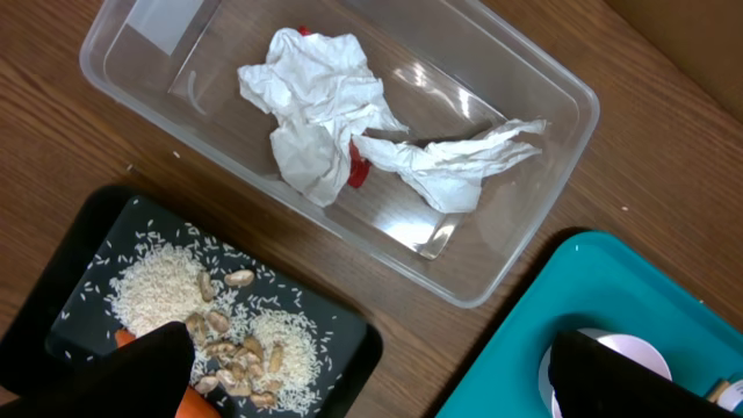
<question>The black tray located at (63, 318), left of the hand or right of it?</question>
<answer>left</answer>
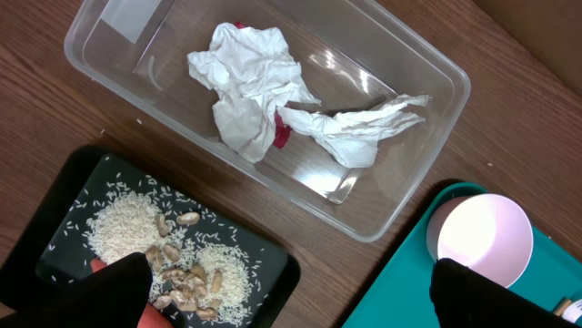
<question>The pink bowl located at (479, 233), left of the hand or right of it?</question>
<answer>right</answer>
